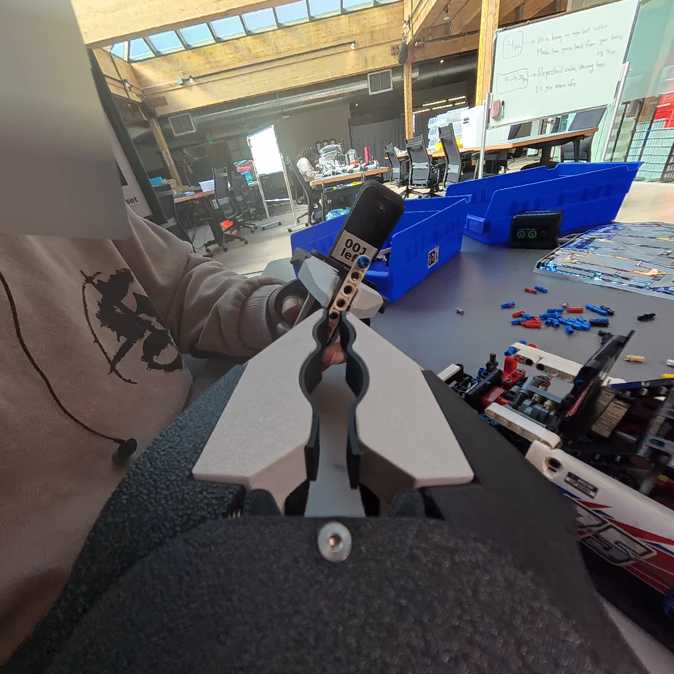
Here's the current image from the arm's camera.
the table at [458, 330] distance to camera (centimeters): 35.1
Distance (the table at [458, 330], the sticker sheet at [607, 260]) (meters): 0.256
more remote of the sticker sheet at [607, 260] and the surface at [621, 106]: surface at [621, 106]
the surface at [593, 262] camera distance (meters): 0.409
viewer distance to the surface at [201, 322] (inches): 15.1
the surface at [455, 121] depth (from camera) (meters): 3.587
